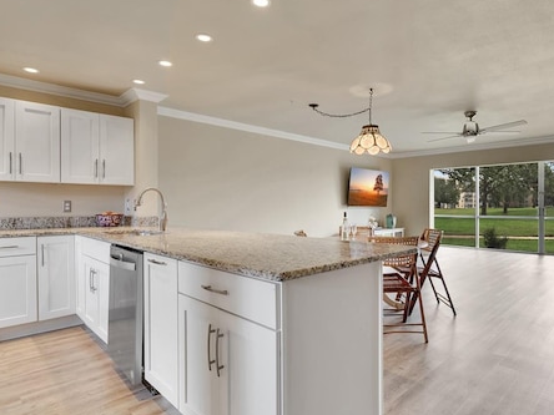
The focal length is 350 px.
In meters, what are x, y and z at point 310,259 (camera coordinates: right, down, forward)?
(0.15, 0.23, 1.51)

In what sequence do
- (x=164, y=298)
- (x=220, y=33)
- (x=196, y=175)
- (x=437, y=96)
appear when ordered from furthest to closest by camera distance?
(x=196, y=175), (x=437, y=96), (x=220, y=33), (x=164, y=298)

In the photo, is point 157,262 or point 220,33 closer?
point 157,262

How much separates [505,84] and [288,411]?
3839mm

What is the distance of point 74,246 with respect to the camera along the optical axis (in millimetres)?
3478

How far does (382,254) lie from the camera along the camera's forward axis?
5.32 feet

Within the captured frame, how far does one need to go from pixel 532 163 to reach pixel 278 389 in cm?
793

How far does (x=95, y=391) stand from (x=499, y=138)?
7.47 metres

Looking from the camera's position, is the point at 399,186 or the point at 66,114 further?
the point at 399,186

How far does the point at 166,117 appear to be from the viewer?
4858mm

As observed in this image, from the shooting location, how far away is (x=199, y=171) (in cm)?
519

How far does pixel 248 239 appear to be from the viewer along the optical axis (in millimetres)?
2464

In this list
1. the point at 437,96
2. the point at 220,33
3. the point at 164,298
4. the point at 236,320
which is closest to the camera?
the point at 236,320

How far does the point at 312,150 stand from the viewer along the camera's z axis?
6.90 m

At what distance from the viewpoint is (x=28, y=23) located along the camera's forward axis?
8.54 ft

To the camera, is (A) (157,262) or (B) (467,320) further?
(B) (467,320)

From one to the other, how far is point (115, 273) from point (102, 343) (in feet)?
3.26

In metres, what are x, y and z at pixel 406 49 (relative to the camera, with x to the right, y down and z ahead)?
(1.07, -1.31, 2.78)

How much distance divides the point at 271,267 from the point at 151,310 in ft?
3.54

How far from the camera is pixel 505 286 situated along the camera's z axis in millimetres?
4480

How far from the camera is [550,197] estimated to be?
6680mm

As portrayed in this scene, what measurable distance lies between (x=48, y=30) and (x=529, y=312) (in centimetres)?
498

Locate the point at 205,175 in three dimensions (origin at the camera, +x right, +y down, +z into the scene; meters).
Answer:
(-1.03, -0.48, 5.26)
